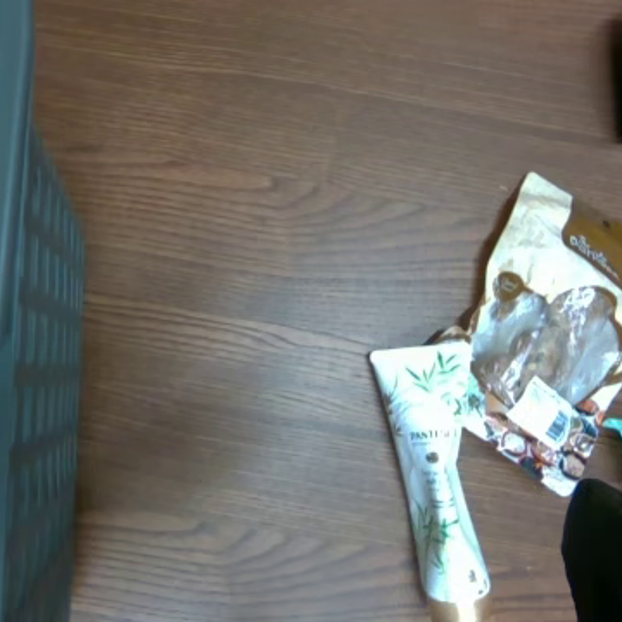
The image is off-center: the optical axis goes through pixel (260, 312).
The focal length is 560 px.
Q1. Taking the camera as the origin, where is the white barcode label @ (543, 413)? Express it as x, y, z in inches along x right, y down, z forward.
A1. (8.7, 3.1, 17.1)

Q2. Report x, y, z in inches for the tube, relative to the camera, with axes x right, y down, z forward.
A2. (5.1, 2.3, 17.1)

